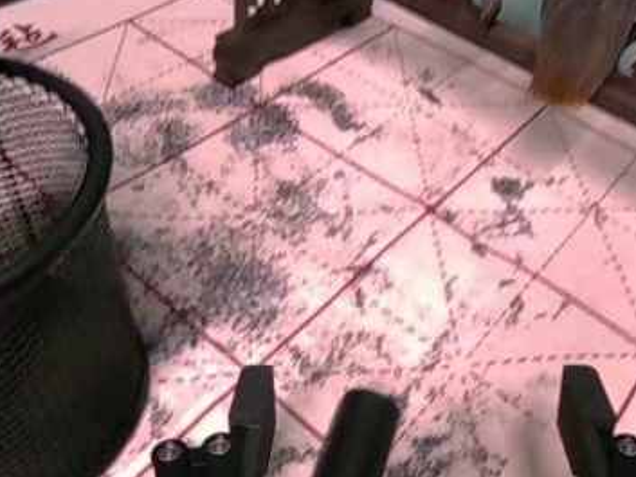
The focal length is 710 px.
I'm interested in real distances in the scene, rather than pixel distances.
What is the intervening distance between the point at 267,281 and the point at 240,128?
3.39 inches

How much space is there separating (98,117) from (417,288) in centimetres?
13.2

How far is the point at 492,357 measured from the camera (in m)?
0.242

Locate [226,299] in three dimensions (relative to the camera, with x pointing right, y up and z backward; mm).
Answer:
(-32, -21, -256)

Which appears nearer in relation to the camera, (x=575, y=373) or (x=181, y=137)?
(x=575, y=373)

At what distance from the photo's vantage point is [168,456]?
0.493 ft

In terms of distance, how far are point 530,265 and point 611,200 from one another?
0.185 ft

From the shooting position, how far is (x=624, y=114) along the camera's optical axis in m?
0.249

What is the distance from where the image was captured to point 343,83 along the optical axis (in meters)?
0.340

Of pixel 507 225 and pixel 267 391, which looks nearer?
pixel 267 391

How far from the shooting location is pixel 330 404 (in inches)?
9.10

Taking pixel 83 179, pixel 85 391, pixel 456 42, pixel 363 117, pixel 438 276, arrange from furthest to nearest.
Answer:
pixel 456 42, pixel 363 117, pixel 438 276, pixel 85 391, pixel 83 179

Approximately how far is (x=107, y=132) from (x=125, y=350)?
71mm

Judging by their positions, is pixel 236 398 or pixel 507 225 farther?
pixel 507 225

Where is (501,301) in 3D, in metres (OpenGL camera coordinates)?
(0.067, -0.023, -0.257)

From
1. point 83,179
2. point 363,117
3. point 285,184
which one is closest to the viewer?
point 83,179

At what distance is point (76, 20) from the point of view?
14.40 inches

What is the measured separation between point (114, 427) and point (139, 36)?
0.214 m

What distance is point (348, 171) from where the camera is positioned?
30.0 centimetres

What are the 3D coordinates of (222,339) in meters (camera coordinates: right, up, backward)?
(-0.031, -0.033, -0.246)

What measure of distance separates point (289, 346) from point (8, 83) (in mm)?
118

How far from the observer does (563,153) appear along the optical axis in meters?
0.311

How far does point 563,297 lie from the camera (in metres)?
0.258
